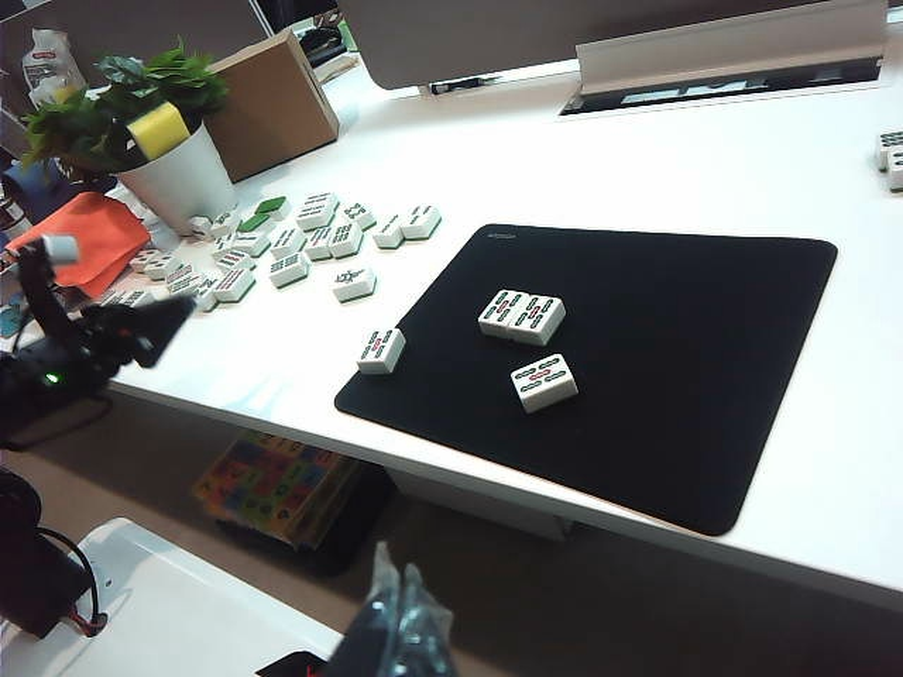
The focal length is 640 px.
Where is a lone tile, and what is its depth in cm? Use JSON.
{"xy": [383, 351], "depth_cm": 59.7}
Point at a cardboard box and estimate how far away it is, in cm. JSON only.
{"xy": [275, 99], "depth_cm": 108.5}
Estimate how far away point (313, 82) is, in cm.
109.6
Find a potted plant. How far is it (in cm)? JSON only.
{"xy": [189, 179], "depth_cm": 101.2}
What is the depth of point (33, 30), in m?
1.46
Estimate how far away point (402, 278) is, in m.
0.72
